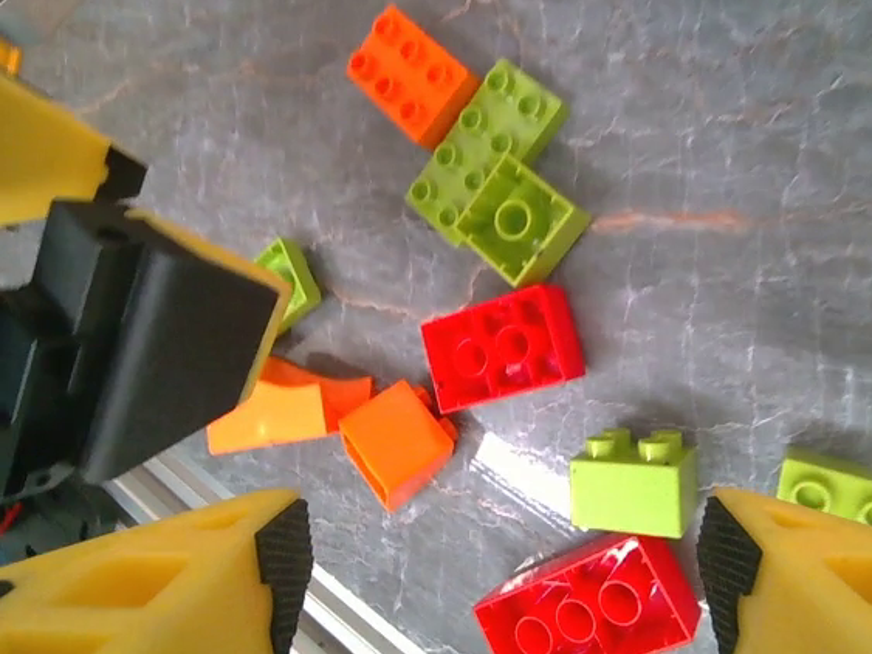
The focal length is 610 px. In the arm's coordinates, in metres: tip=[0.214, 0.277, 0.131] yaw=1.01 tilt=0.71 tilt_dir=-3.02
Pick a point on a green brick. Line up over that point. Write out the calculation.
Green brick: pixel (631, 484)
Spot straight below the gripper: (654, 434)
Offset right in the picture ≈ -0.005 m
Offset up in the picture ≈ -0.013 m
Picture right, in the arm's axes = (cos(yaw), sin(yaw)) = (cos(1.01), sin(1.01)) = (0.532, 0.847)
Picture up, in the arm's axes = (-sin(yaw), cos(yaw)) = (-0.847, 0.532)
Move = offset right × picture right + offset up × picture up = -0.005 × (0.532, 0.847) + (-0.013) × (-0.847, 0.532) = (0.008, -0.011) m
New position = tip + move = (0.214, 0.277) + (0.008, -0.011) = (0.222, 0.266) m
Length of the move = √(0.008² + (-0.011)²) = 0.014 m
Lined up to begin with (within 0.02 m)? 0.014 < 0.02, so yes
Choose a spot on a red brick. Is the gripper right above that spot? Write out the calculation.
Red brick: pixel (589, 612)
Spot straight below the gripper: (654, 434)
Offset right in the picture ≈ -0.022 m
Offset up in the picture ≈ -0.056 m
Picture right, in the arm's axes = (cos(yaw), sin(yaw)) = (cos(1.01), sin(1.01)) = (0.532, 0.847)
Picture up, in the arm's axes = (-sin(yaw), cos(yaw)) = (-0.847, 0.532)
Move = offset right × picture right + offset up × picture up = -0.022 × (0.532, 0.847) + (-0.056) × (-0.847, 0.532) = (0.036, -0.048) m
New position = tip + move = (0.214, 0.277) + (0.036, -0.048) = (0.250, 0.229) m
Length of the move = √(0.036² + (-0.048)²) = 0.060 m
Lined up (within 0.02 m)? 0.060 ≥ 0.02, so no
